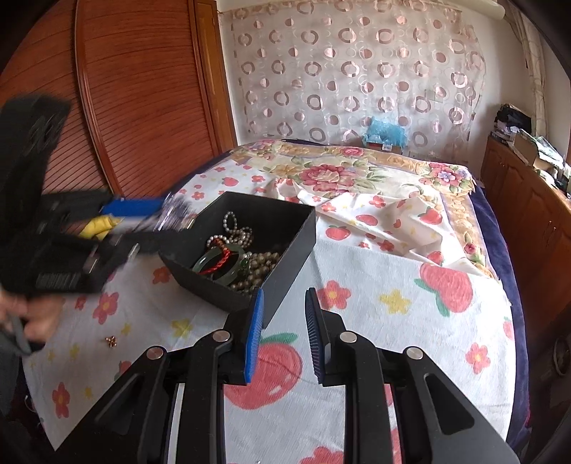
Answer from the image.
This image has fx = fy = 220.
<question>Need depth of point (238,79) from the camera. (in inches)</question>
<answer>67.2 inches</answer>
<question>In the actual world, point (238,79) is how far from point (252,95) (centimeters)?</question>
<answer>24.7 centimeters</answer>
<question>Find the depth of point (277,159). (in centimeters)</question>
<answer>117.5 centimeters</answer>
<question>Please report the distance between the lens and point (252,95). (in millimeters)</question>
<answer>1800 millimeters</answer>
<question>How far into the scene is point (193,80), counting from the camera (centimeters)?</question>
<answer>90.6 centimeters</answer>
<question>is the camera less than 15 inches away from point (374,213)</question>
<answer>nope</answer>
